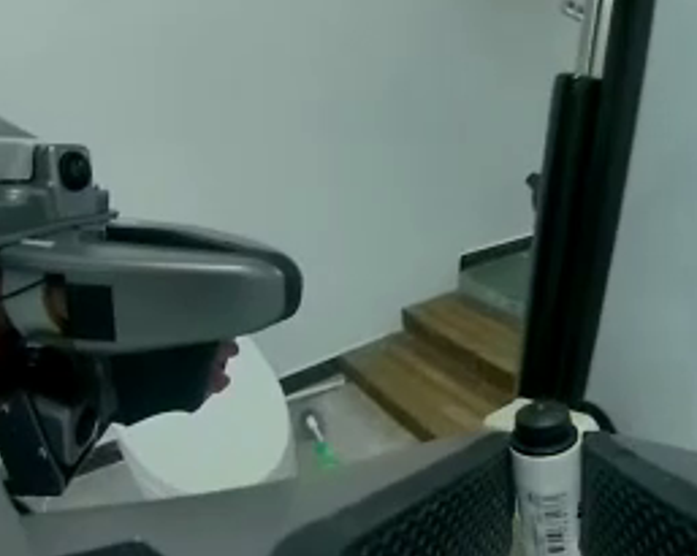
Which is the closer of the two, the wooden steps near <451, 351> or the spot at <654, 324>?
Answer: The spot at <654, 324>
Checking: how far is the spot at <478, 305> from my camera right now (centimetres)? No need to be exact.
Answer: Approx. 195 cm
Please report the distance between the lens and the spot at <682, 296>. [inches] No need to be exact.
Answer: Approx. 5 in
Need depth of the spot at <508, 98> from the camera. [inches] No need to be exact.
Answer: Approx. 74 in
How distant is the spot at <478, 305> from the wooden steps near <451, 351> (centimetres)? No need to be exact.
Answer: Approx. 33 cm
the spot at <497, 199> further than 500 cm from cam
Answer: No
